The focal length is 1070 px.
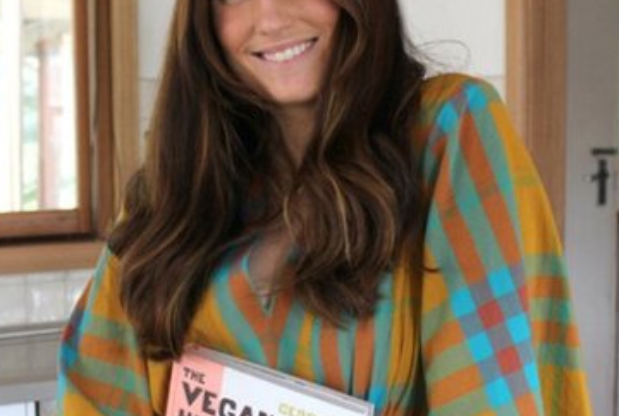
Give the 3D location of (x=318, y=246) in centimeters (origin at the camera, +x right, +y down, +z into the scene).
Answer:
(0, 2, 49)

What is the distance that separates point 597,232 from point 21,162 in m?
1.27

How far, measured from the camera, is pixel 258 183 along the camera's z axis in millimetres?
558

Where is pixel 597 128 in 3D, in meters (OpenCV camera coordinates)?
(0.64, -0.18, 2.38)

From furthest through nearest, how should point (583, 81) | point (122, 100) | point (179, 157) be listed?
point (583, 81) → point (122, 100) → point (179, 157)

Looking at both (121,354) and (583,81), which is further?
(583,81)

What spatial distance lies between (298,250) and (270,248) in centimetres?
3

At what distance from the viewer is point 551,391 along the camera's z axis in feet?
1.82

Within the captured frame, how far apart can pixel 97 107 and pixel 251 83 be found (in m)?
1.34

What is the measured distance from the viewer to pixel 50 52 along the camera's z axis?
1829 millimetres

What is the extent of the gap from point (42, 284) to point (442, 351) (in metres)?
1.43

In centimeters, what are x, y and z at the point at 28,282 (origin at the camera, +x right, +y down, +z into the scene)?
(-48, 13, 181)

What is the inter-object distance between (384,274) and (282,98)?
11 cm

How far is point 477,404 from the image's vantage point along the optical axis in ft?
1.58

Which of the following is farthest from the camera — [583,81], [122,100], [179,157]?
[583,81]

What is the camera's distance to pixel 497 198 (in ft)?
1.62

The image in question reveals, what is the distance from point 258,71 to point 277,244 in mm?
88

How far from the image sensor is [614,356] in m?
2.40

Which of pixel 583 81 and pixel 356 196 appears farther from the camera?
pixel 583 81

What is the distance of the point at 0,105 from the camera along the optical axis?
1.82 m

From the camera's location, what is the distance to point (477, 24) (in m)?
1.81

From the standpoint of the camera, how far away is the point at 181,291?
20.5 inches

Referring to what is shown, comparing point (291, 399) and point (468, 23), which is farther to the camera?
point (468, 23)
